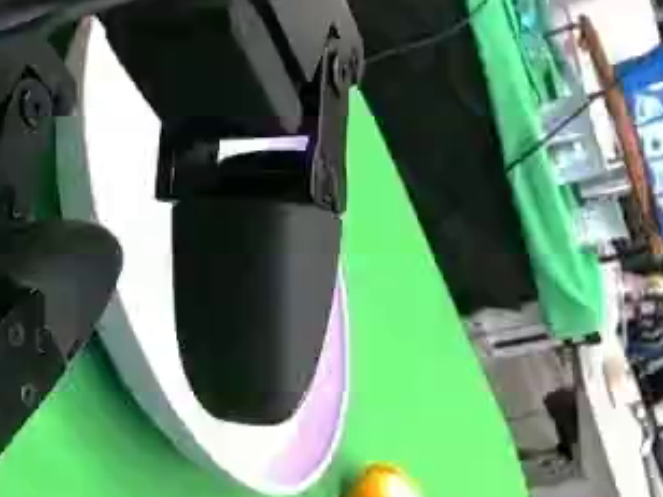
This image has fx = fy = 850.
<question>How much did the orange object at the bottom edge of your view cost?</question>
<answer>Can't tell from the photo.</answer>
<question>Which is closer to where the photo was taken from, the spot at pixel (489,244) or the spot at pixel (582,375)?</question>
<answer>The spot at pixel (489,244).</answer>
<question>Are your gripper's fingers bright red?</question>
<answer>No, they're black.</answer>
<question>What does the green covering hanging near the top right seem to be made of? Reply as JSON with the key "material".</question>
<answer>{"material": "fabric"}</answer>
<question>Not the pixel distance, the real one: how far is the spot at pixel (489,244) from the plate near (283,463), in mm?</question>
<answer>780 mm.</answer>
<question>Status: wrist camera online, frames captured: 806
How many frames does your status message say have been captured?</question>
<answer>806 frames</answer>
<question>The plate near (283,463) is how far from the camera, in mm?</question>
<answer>309 mm.</answer>
